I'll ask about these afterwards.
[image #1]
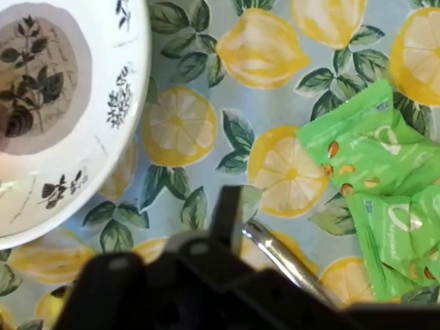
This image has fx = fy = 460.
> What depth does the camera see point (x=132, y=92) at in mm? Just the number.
422
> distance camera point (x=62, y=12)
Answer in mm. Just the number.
474
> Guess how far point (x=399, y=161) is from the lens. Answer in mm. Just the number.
341
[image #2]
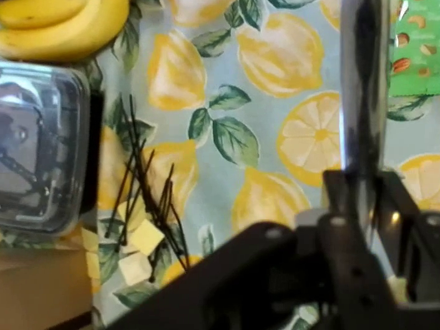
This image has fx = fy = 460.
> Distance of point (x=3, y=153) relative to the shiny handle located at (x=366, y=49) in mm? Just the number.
378
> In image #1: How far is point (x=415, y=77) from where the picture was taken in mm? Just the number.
352
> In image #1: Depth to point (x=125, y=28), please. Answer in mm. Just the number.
431
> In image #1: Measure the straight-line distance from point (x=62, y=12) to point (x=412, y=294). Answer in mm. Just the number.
417
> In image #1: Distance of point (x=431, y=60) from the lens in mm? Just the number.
348
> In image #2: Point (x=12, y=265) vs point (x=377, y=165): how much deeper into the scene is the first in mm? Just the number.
260
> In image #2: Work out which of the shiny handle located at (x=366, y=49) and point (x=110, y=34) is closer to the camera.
shiny handle located at (x=366, y=49)
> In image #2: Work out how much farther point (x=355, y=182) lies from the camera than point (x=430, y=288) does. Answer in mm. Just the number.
48
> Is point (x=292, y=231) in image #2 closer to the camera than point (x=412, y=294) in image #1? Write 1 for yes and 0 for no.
1
